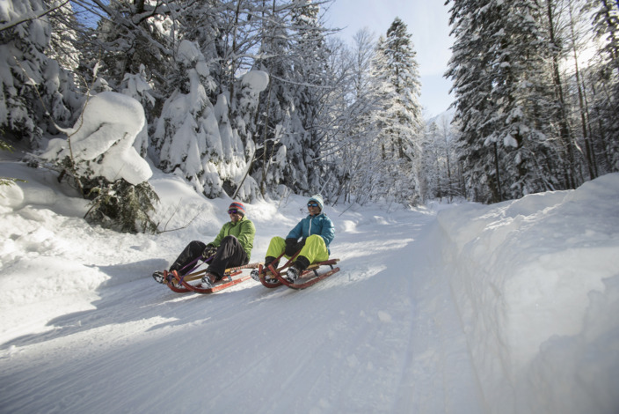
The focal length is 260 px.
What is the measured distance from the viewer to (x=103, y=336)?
2.59 meters

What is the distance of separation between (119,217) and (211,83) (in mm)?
5495

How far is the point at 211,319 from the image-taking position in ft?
9.19

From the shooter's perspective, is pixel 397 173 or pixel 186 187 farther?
pixel 397 173

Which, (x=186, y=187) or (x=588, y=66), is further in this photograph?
(x=588, y=66)

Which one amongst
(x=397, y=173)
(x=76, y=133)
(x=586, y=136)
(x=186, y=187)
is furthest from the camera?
(x=397, y=173)

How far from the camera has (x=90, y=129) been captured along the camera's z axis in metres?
5.13

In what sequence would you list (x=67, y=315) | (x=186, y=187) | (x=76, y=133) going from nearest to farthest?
1. (x=67, y=315)
2. (x=76, y=133)
3. (x=186, y=187)

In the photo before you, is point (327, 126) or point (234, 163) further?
point (327, 126)

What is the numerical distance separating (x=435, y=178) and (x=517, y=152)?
120 ft

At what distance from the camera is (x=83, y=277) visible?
3.84m

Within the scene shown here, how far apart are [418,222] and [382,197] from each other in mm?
6783

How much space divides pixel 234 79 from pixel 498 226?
1071 centimetres

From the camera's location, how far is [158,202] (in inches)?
240

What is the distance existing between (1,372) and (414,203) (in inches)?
971

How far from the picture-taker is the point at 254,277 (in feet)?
11.6

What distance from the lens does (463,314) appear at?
2.28 m

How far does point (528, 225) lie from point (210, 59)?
10.8m

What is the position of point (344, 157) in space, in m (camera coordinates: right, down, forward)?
(2.18, -3.11, 16.45)

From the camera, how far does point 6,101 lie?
5.29 m

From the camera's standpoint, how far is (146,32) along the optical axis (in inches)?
324

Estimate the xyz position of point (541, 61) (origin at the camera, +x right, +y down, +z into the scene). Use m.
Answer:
(9.24, -5.80, 10.46)

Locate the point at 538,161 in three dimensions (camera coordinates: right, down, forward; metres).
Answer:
(9.56, -1.89, 10.95)
